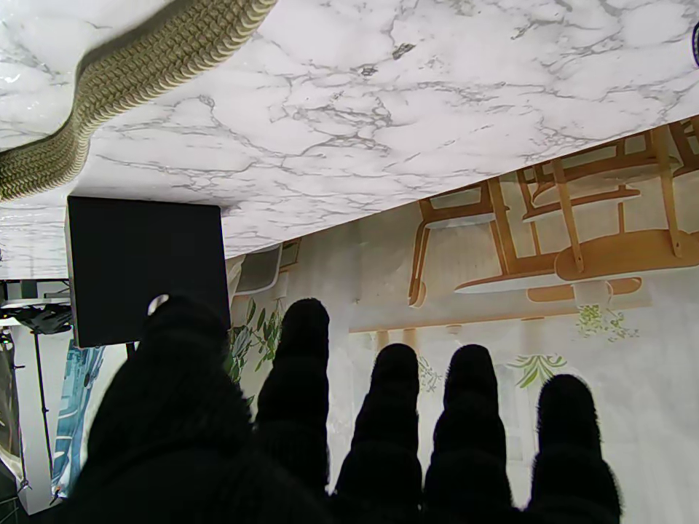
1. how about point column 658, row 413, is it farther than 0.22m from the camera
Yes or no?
yes
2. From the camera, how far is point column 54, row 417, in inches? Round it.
115in
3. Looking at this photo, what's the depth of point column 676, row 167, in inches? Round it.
20in
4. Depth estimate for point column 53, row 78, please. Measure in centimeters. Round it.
22cm
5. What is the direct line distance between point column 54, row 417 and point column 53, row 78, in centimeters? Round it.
356cm
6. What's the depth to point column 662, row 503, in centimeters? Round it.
46cm
